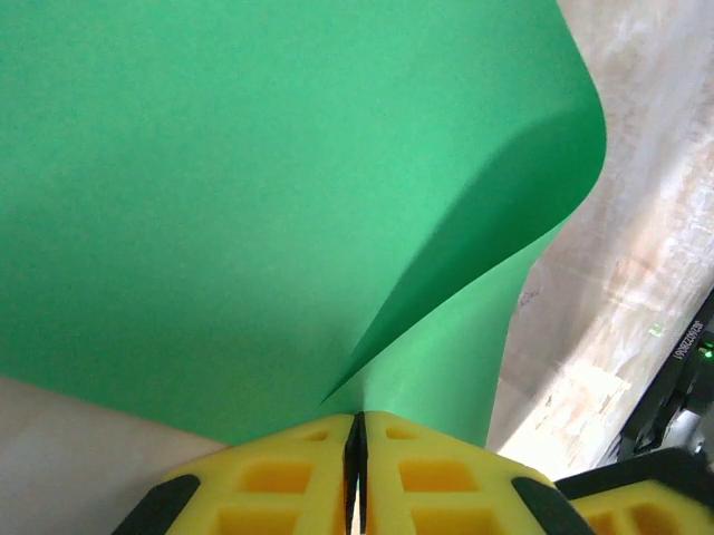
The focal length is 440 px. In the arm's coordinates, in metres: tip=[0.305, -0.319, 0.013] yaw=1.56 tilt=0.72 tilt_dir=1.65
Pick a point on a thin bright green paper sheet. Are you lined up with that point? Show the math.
Thin bright green paper sheet: pixel (281, 211)
Spot straight below the gripper: (352, 430)
Offset right in the image ≈ -0.016 m
Offset up in the image ≈ 0.051 m
Image right, in the arm's axes = (cos(yaw), sin(yaw)) = (cos(1.56), sin(1.56)) = (0.011, 1.000)
Image up, in the arm's axes = (-sin(yaw), cos(yaw)) = (-1.000, 0.011)
Move = offset right × image right + offset up × image up = -0.016 × (0.011, 1.000) + 0.051 × (-1.000, 0.011) = (-0.051, -0.015) m
New position = tip + move = (0.305, -0.319) + (-0.051, -0.015) = (0.254, -0.334) m
Length of the move = √((-0.051)² + (-0.015)²) = 0.053 m
Lined up (within 0.02 m)? 0.053 ≥ 0.02, so no
